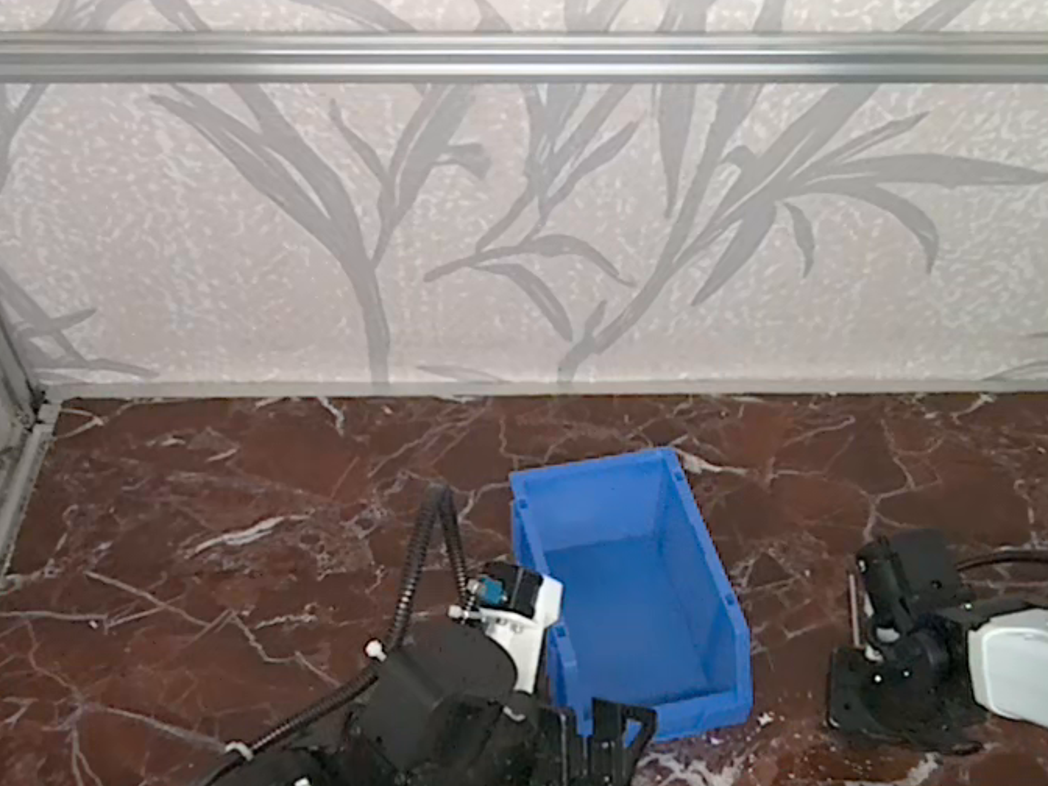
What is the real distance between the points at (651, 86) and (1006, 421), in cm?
53.0
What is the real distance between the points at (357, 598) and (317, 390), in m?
0.279
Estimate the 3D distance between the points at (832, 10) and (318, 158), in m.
0.468
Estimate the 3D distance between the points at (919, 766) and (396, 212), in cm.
69.3
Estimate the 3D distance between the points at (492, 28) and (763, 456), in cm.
49.8
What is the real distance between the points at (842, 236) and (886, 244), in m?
0.046
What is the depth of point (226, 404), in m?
1.236
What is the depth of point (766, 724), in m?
0.990
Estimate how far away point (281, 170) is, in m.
1.073
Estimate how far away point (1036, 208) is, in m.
1.116
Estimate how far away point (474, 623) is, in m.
0.686
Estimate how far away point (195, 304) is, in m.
1.189
